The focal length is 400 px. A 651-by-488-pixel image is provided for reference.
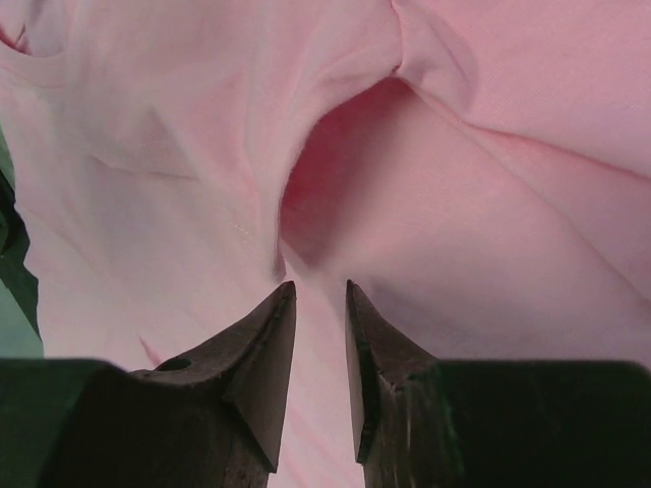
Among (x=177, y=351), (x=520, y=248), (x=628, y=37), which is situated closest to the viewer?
(x=628, y=37)

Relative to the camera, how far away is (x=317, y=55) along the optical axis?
4.46 inches

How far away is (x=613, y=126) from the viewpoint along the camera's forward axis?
0.10 m

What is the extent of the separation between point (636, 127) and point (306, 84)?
3.29 inches

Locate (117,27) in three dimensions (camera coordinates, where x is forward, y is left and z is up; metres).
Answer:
(0.184, 0.101, 0.100)

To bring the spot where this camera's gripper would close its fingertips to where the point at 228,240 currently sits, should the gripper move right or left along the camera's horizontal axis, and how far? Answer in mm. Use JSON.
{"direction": "left", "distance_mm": 46}

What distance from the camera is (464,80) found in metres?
0.11

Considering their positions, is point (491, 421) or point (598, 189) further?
point (598, 189)

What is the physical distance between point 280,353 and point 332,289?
0.187 ft

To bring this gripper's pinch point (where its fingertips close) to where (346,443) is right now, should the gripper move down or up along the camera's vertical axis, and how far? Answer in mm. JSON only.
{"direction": "down", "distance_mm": 83}

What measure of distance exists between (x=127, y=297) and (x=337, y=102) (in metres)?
0.23

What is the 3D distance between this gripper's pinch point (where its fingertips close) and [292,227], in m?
0.04

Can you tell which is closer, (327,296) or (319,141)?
(319,141)

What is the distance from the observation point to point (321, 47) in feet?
0.37

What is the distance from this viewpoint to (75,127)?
0.24 meters

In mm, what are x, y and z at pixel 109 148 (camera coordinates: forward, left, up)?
(215, 122, 50)

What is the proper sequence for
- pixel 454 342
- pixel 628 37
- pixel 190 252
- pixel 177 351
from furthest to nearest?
1. pixel 177 351
2. pixel 190 252
3. pixel 454 342
4. pixel 628 37

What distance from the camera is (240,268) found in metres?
0.20

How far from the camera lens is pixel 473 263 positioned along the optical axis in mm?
132

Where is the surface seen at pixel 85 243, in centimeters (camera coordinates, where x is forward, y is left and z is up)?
(28.5, 17.8, -0.1)

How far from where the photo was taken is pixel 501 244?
12.5 centimetres

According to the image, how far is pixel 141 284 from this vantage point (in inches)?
10.24

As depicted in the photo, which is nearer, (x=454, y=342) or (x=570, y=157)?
(x=570, y=157)

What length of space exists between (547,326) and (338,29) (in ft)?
0.36

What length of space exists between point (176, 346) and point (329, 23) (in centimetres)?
22.2

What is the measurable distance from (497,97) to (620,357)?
8.4cm

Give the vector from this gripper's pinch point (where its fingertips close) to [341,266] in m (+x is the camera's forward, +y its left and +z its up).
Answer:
(0.014, -0.008, 0.008)
